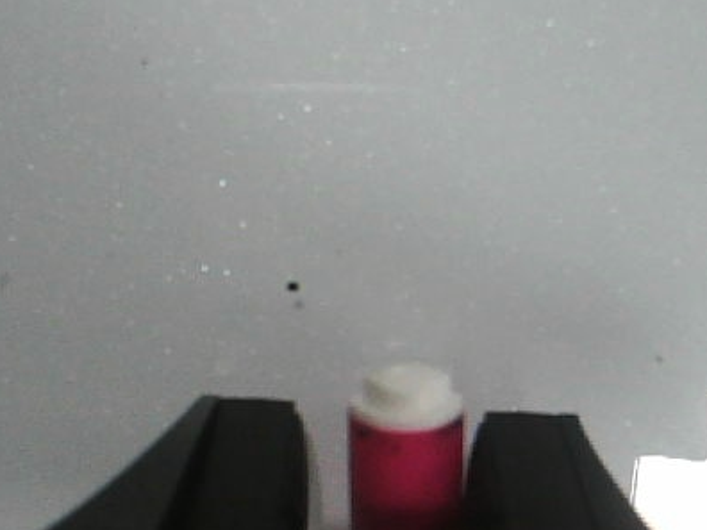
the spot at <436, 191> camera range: 12.7cm
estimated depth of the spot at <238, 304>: 13.1cm
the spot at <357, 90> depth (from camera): 12.4cm
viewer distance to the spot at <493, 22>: 12.4cm
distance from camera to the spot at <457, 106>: 12.6cm
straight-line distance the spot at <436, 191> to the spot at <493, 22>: 2.5cm
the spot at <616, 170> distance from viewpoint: 12.8cm
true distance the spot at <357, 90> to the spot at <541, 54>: 2.7cm
